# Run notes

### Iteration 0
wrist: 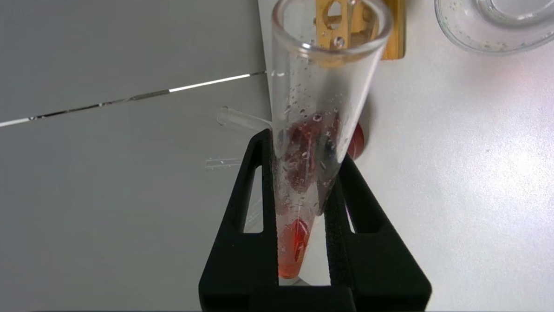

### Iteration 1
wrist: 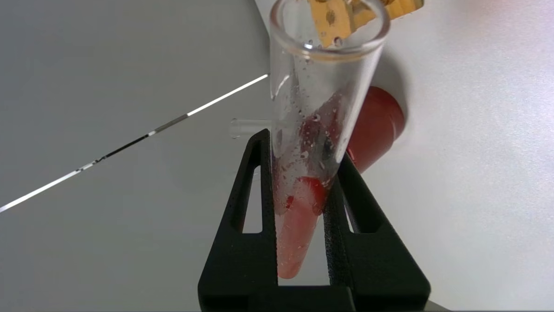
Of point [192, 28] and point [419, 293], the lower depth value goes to point [419, 293].
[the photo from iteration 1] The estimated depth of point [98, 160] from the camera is 33cm.
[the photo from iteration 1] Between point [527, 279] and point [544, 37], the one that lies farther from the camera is point [527, 279].
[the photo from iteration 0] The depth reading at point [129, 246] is 38cm.
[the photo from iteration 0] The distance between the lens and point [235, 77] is 44cm.
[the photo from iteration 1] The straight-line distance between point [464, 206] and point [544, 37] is 18cm.
